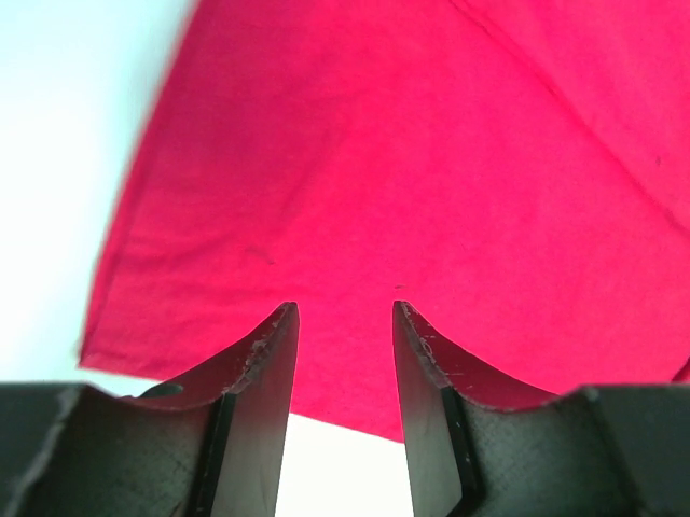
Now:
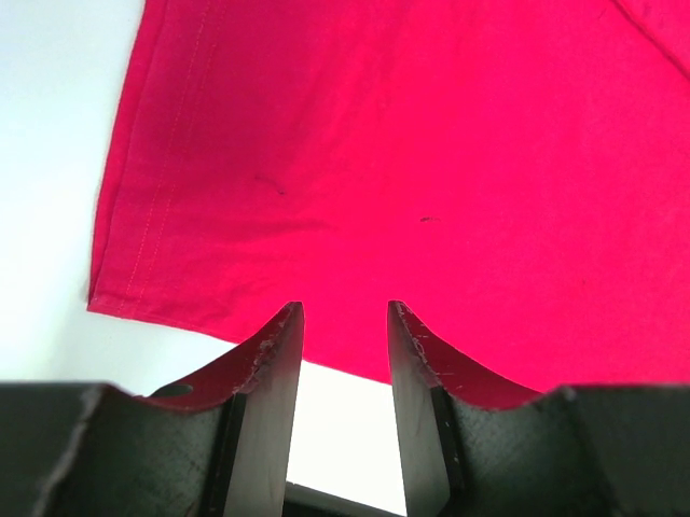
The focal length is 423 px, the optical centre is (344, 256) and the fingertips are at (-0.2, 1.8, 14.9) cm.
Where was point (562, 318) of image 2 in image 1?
[516, 371]
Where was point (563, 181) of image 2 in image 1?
[521, 254]
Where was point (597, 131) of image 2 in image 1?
[552, 213]
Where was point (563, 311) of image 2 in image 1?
[517, 366]
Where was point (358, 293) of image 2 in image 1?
[339, 351]
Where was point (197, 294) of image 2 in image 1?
[187, 352]
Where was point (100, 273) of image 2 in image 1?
[95, 333]
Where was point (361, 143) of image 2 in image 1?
[344, 221]
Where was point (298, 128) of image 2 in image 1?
[288, 208]
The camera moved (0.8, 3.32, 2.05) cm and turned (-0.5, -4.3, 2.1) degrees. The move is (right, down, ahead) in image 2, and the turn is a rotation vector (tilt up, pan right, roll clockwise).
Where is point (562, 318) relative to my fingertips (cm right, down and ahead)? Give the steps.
Same point in image 1: (516, 371)
Lens distortion: small
With the camera's turn undone = (516, 371) rotated by (0.5, 4.3, -2.1) degrees = (558, 364)
Parallax in y = 364 - 318 = 46 px
Pixels from centre = 364 - 256 = 108 px
Depth = (focal length × move down - pixels from centre × move ahead) / parallax = (423 × 3.32 - 108 × 2.05) / 46 = (1404.36 - 221.4) / 46 = 1182.96 / 46 = 25.7 cm
Right of the camera ≈ 13.5 cm
Down from the camera ≈ 3.9 cm
Offset = (right, down, depth) - fingertips = (13.5, 3.9, 25.7) - (-0.2, 1.8, 14.9) = (13.7, 2.1, 10.8) cm
Would the fingertips close on that exact spot? no
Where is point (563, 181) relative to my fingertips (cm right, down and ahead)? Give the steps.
Same point in image 1: (521, 254)
Lens distortion: small
With the camera's turn undone = (521, 254) rotated by (0.5, 4.3, -2.1) degrees = (559, 243)
Parallax in y = 243 - 181 = 62 px
Pixels from centre = 243 - 256 = -13 px
Depth = (focal length × move down - pixels from centre × move ahead) / parallax = (423 × 3.32 - (-13) × 2.05) / 62 = (1404.36 - (-26.65)) / 62 = 1431.01 / 62 = 23.1 cm
Right of the camera = (x - centre x) × depth / focal length = (563 - 344) × 23.1 / 423 = 12.0 cm
Down from the camera = (y - centre y) × depth / focal length = (181 - 256) × 23.1 / 423 = -4.1 cm
Offset = (right, down, depth) - fingertips = (12.0, -4.1, 23.1) - (-0.2, 1.8, 14.9) = (12.2, -5.9, 8.2) cm
Would the fingertips close on that exact spot? no
